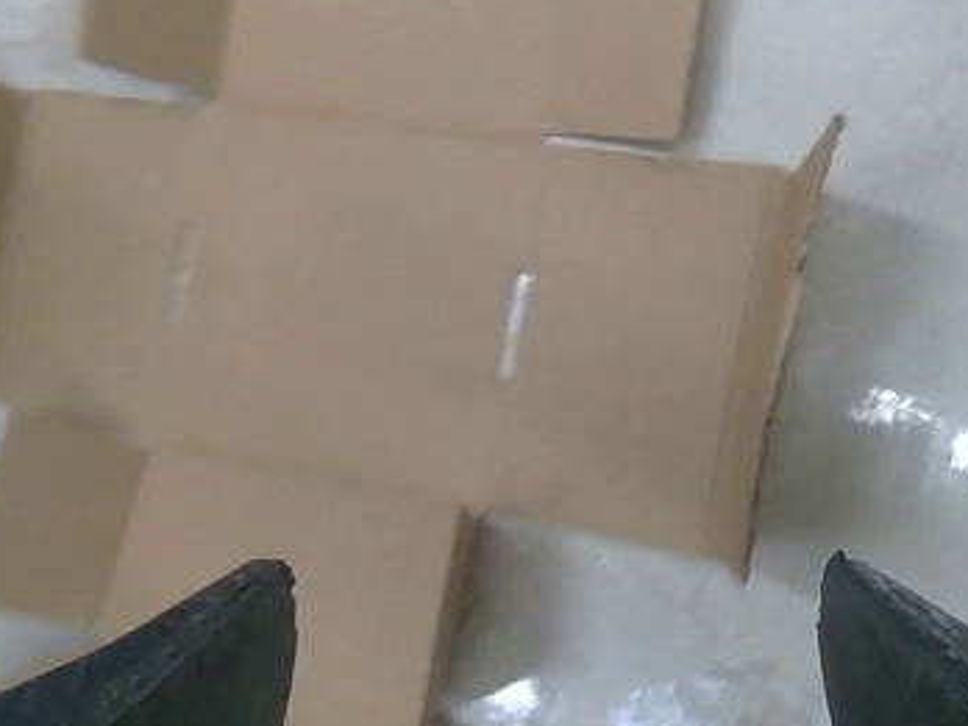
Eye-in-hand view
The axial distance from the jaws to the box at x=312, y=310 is 14.8 centimetres.
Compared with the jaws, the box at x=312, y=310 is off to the left.
